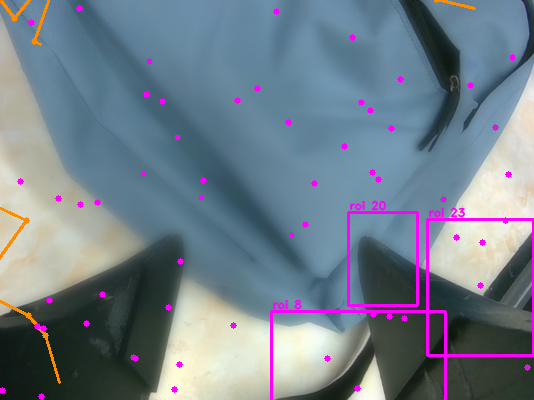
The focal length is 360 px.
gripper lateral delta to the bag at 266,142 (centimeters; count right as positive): -0.1
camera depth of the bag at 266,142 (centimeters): 20.4
